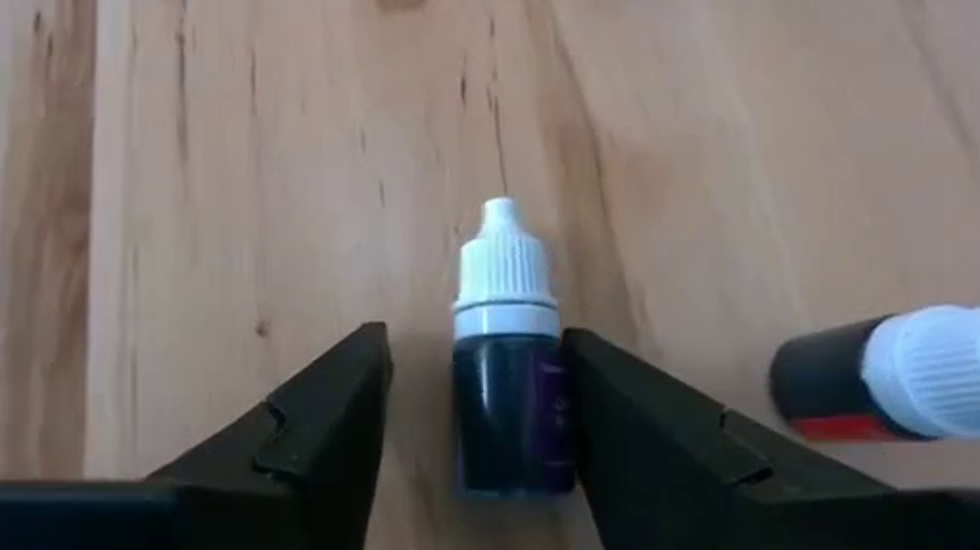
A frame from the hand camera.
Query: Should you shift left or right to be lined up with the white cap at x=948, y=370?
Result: Right, as far as I can tell.
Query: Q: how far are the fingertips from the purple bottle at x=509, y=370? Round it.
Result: My estimate: 3 centimetres.
